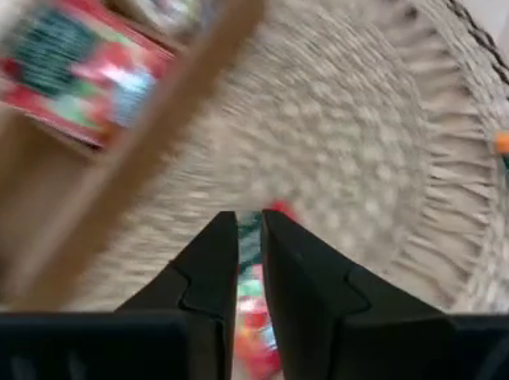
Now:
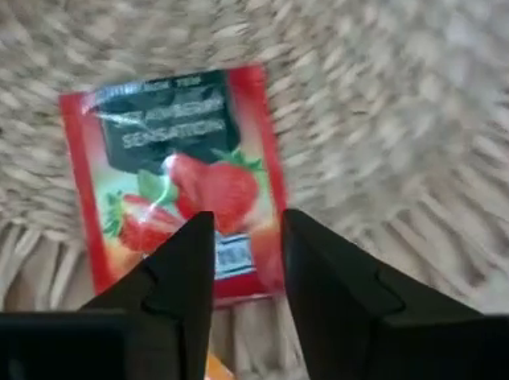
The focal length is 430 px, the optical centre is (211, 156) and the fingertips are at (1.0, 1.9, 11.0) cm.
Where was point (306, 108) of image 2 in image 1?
[318, 212]
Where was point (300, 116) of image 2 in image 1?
[316, 218]
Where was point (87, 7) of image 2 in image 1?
[177, 202]
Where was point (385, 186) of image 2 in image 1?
[382, 240]
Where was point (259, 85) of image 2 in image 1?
[286, 210]
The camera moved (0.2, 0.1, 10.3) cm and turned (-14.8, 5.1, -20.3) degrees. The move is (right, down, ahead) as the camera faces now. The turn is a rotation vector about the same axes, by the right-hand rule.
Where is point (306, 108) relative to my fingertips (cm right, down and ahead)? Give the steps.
Match in image 1: (318, 212)
Lens distortion: small
Without the rotation = (318, 212) rotated by (14.8, -5.1, 20.3) degrees = (272, 129)
Parallax in x = 272 - 306 = -34 px
Pixels from centre = 272 - 211 = 61 px
Depth = (focal length * move right - pixels from centre * move ahead) / parallax = (430 * 0.2 - 61 * 10.3) / (-34) = (86 - 628.3) / (-34) = -542.3 / (-34) = 15.9 cm
Right of the camera = (x - centre x) * depth / focal length = (306 - 211) * 15.9 / 430 = 3.5 cm
Down from the camera = (y - centre y) * depth / focal length = (108 - 156) * 15.9 / 430 = -1.8 cm
From the fingertips = (right, down, depth) - fingertips = (3.5, -1.8, 15.9) - (1.0, 1.9, 11.0) = (2.5, -3.7, 4.9) cm
Between the fingers? no
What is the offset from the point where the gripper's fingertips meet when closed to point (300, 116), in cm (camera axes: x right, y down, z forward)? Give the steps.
Match in image 1: (316, 218)
Lens distortion: small
Without the rotation = (316, 218) rotated by (14.8, -5.1, 20.3) degrees = (268, 134)
Parallax in x = 268 - 300 = -32 px
Pixels from centre = 268 - 211 = 57 px
Depth = (focal length * move right - pixels from centre * move ahead) / parallax = (430 * 0.2 - 57 * 10.3) / (-32) = (86 - 587.1) / (-32) = -501.1 / (-32) = 15.7 cm
Right of the camera = (x - centre x) * depth / focal length = (300 - 211) * 15.7 / 430 = 3.2 cm
Down from the camera = (y - centre y) * depth / focal length = (116 - 156) * 15.7 / 430 = -1.5 cm
From the fingertips = (right, down, depth) - fingertips = (3.2, -1.5, 15.7) - (1.0, 1.9, 11.0) = (2.2, -3.4, 4.7) cm
Between the fingers? no
